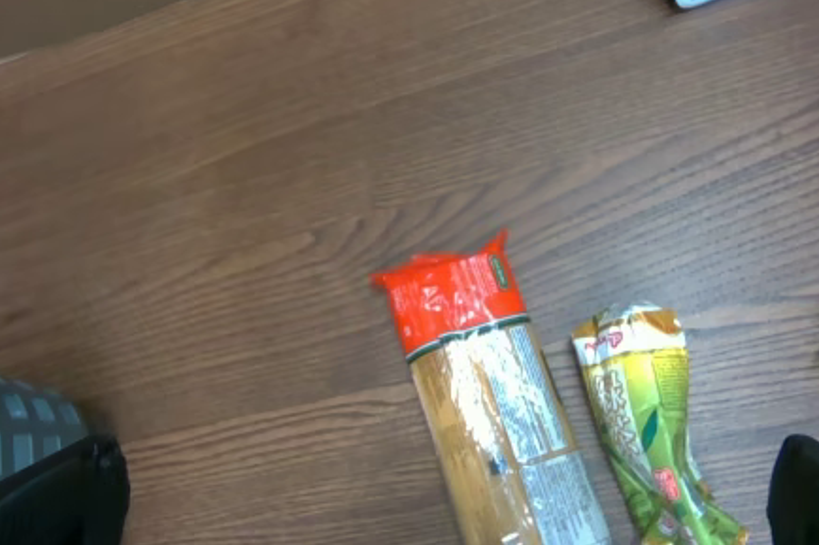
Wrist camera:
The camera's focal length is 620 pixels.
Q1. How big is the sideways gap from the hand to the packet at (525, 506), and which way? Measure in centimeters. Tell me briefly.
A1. Roughly 4.8 centimetres right for the packet at (525, 506).

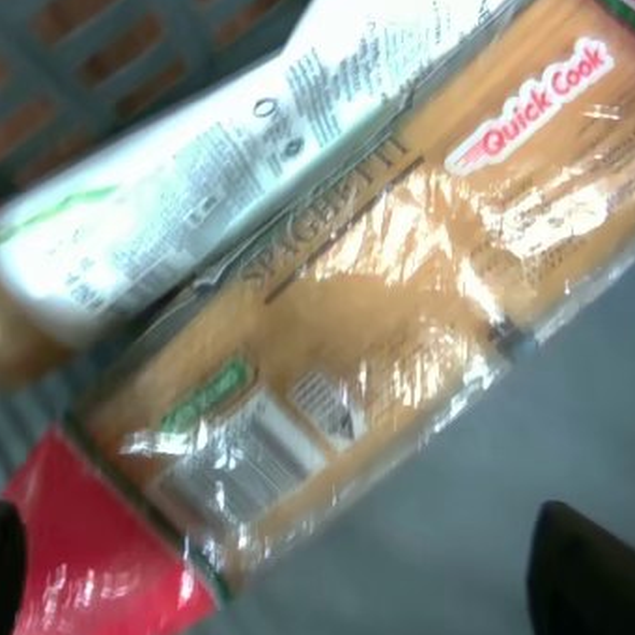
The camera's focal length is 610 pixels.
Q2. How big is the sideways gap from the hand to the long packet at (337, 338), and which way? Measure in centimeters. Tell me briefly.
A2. Roughly 1.9 centimetres right for the long packet at (337, 338).

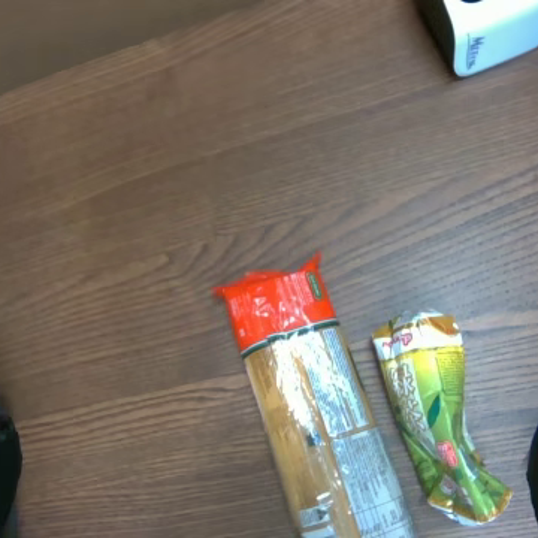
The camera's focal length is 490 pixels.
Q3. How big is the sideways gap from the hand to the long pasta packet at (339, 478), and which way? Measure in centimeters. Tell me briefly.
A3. Roughly 5.1 centimetres right for the long pasta packet at (339, 478).

